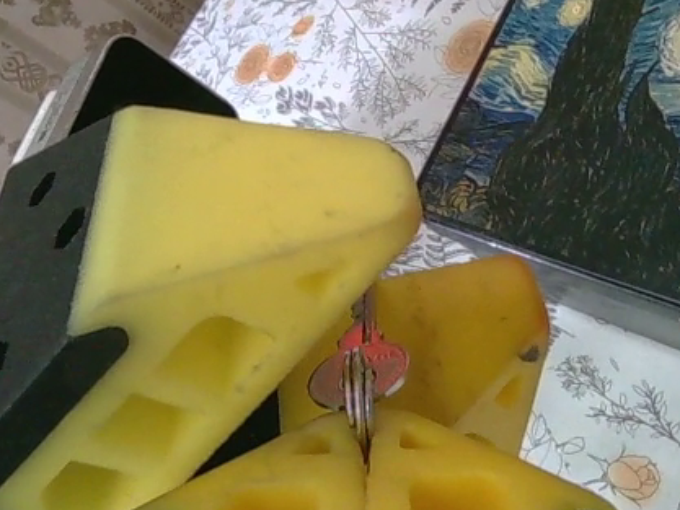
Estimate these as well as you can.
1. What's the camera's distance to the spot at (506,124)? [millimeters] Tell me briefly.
The estimated depth of the spot at (506,124) from the camera is 239mm.
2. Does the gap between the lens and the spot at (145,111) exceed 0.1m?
No
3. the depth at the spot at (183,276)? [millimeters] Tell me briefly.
The spot at (183,276) appears at a camera distance of 65mm.
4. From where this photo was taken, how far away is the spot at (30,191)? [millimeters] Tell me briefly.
Measured from the camera, the spot at (30,191) is 90mm away.
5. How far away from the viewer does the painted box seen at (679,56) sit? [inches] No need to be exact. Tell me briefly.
From where the picture was taken, the painted box seen at (679,56) is about 8in away.
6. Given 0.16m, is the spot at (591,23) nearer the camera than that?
No
